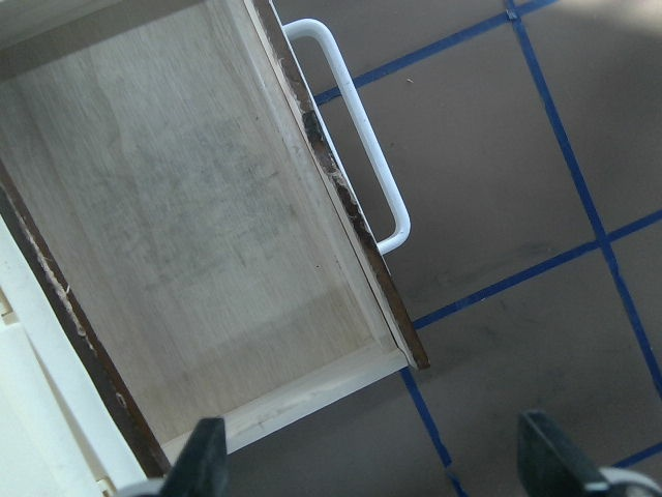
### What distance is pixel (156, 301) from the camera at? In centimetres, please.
roughly 34.5 centimetres

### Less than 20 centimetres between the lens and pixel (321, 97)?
no

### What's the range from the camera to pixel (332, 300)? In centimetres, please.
roughly 36.0 centimetres

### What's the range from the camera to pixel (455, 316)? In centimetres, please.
roughly 48.1 centimetres

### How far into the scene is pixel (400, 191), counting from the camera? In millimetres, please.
roughly 466 millimetres

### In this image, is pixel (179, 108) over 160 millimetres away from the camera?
yes

